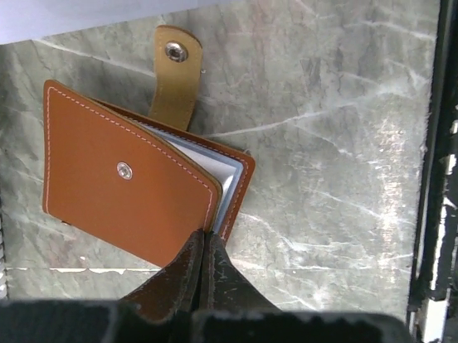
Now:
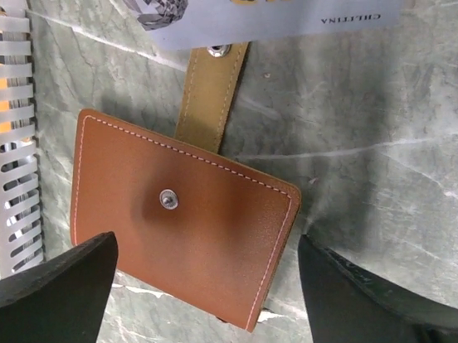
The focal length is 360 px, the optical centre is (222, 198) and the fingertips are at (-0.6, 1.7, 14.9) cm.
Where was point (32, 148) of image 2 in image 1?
out of view
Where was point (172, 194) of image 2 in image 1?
[127, 166]
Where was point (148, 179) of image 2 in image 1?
[105, 152]
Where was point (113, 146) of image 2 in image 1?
[75, 120]
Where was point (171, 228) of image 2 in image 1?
[130, 197]
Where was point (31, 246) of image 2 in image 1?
out of view
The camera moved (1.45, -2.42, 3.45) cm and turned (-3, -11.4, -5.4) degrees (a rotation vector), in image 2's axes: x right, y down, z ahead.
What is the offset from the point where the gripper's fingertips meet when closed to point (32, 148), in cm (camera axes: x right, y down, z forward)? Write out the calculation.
In image 1: out of view, so can't triangulate
Depth ≈ 18.4 cm
Right of the camera = (x − centre x) × depth / focal length = (32 − 222) × 18.4 / 360 = -9.7 cm
Down from the camera = (y − centre y) × depth / focal length = (148 − 198) × 18.4 / 360 = -2.6 cm
Offset = (right, down, depth) − fingertips = (-9.7, -2.6, 18.4) − (-0.6, 1.7, 14.9) = (-9.1, -4.3, 3.5) cm
Between the fingers? no
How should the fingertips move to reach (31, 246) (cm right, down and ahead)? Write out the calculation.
In image 1: out of view, so can't triangulate
Depth ≈ 20.2 cm
Right of the camera = (x − centre x) × depth / focal length = (31 − 222) × 20.2 / 360 = -10.7 cm
Down from the camera = (y − centre y) × depth / focal length = (246 − 198) × 20.2 / 360 = 2.7 cm
Offset = (right, down, depth) − fingertips = (-10.7, 2.7, 20.2) − (-0.6, 1.7, 14.9) = (-10.1, 1.0, 5.3) cm
Between the fingers? no
